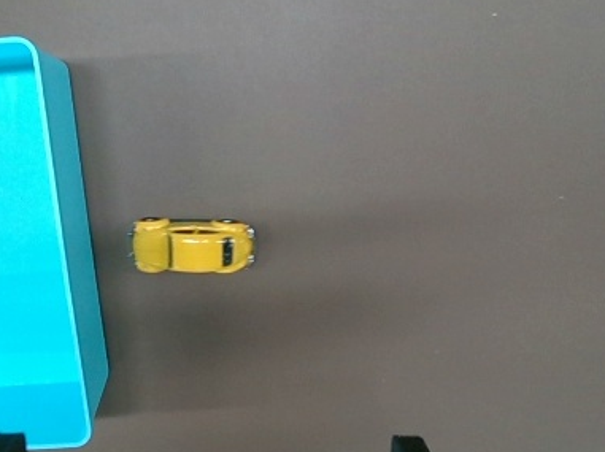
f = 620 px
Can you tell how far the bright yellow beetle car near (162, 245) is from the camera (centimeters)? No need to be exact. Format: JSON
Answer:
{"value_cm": 53}
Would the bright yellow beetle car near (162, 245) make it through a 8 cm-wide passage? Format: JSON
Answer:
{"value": true}
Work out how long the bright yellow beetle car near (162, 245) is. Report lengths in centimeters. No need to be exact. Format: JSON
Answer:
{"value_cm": 11}
